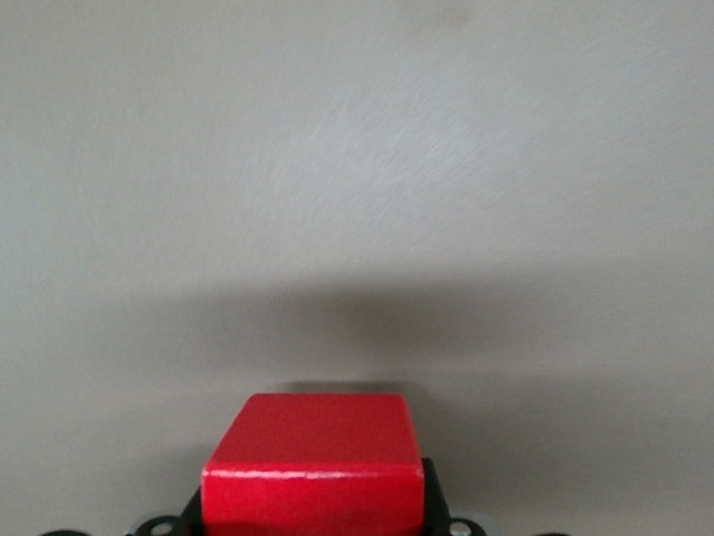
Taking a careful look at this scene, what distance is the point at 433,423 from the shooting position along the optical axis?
0.604ft

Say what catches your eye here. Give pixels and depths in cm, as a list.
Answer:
- red block (313, 477): 10.9 cm

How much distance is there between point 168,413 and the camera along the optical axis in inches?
7.43

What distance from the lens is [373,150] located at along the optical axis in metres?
0.18

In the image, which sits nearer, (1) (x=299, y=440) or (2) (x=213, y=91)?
(1) (x=299, y=440)

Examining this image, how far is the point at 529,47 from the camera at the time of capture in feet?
0.57

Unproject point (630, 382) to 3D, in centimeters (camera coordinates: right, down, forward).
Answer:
(9.8, 4.1, 17.9)

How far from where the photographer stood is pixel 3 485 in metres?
0.19

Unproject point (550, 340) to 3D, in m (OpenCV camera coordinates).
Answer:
(0.069, 0.026, 0.180)

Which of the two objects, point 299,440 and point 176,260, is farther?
point 176,260

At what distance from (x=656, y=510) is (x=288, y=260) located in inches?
6.44

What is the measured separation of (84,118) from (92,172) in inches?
0.75

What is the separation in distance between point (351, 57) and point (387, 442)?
127 mm

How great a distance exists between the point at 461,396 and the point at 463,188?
74mm

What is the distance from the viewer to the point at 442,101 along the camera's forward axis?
17.6 centimetres

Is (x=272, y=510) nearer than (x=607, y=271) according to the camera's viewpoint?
Yes

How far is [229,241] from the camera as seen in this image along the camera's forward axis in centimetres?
18.3

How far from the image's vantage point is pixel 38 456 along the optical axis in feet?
0.63
